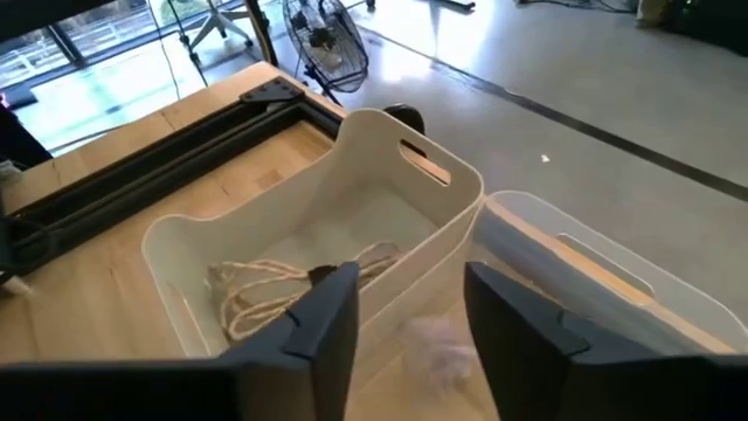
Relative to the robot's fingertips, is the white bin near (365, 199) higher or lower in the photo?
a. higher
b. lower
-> a. higher
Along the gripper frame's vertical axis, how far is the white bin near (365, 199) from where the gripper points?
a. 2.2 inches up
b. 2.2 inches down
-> b. 2.2 inches down
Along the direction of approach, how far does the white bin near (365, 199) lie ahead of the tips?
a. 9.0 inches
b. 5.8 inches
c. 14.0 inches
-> a. 9.0 inches
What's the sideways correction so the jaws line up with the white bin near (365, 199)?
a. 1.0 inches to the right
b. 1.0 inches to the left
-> b. 1.0 inches to the left
